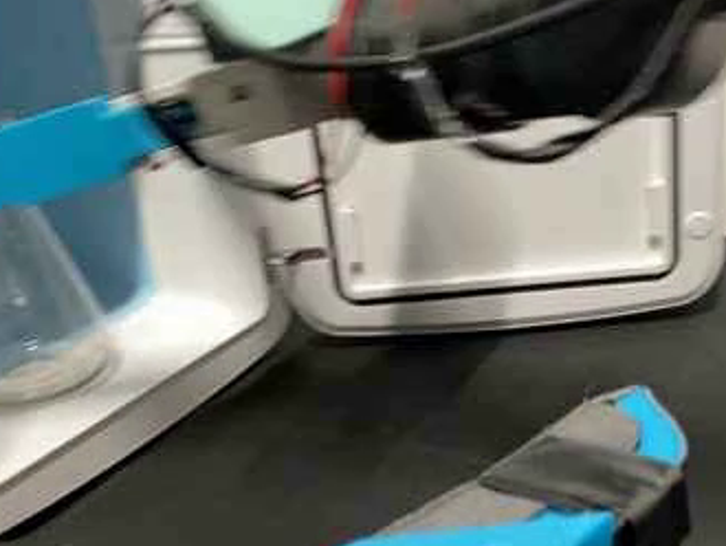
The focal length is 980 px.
hey which is further back, the surface at x=144, y=315 or the surface at x=709, y=494
The surface at x=144, y=315.
the depth at the surface at x=190, y=538?
43.8 centimeters.
How far into the scene is the surface at x=608, y=254, counting from the camera?
59.5 centimeters.
Tell me the distance from the viewpoint to the surface at x=480, y=320.
60.2 centimeters.
Camera distance of the surface at x=53, y=450?
47.5 centimeters.
